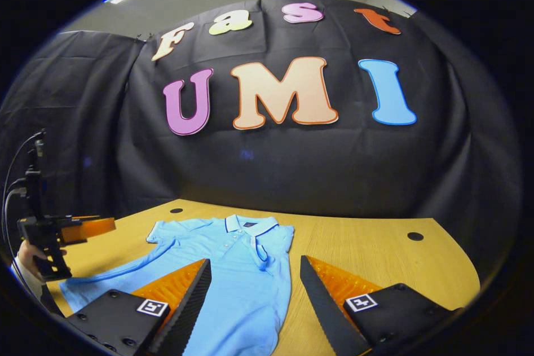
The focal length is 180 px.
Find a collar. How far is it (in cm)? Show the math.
Location: (268, 223)
Opposite edges: (225, 224), (272, 227)
Apparent span = sqrt((272 - 225)**2 + (227 - 224)**2) = 47 px
Real span ~ 14.9 cm
Distance from the camera = focal length * real span / apparent span = 180 * 14.9 / 47 = 57.1 cm
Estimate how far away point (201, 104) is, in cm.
64.2
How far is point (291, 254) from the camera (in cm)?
38.7
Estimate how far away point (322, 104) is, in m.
0.510
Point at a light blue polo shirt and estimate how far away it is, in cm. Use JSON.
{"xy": [243, 242], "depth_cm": 44.6}
